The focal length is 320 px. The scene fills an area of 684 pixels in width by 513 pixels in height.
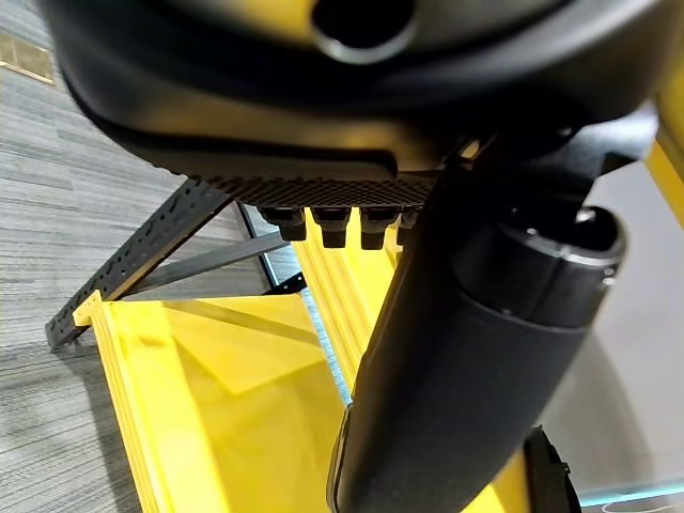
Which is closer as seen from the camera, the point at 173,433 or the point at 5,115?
the point at 173,433

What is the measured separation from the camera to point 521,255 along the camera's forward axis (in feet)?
0.20

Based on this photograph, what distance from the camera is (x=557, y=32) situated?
0.134ft

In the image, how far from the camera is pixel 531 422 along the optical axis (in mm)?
80

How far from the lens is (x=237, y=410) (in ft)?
1.91

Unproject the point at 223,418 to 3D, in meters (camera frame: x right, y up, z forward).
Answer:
(-0.223, -0.253, 0.555)

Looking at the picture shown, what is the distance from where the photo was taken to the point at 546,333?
0.07 m

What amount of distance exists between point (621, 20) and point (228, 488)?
2.117 ft

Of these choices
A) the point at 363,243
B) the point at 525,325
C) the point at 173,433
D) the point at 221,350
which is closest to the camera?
the point at 525,325

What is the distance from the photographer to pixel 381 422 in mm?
87

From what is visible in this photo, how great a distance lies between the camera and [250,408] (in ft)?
1.99

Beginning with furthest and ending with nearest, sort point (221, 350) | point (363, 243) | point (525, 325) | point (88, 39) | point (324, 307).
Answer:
point (221, 350) > point (324, 307) > point (363, 243) > point (525, 325) > point (88, 39)

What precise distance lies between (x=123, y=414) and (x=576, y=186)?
0.59 m

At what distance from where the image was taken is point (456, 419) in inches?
3.12

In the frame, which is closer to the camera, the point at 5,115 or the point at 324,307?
the point at 324,307

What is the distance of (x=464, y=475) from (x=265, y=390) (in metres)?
0.63

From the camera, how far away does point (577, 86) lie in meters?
0.05

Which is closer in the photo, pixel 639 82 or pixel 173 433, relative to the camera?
pixel 639 82

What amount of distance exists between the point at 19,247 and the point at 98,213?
0.18 m

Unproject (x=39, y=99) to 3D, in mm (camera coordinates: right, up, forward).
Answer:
(-743, 404, 745)

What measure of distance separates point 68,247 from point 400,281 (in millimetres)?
843

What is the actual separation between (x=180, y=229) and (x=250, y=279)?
2.112ft

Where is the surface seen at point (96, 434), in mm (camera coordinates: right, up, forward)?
(-461, -293, 576)
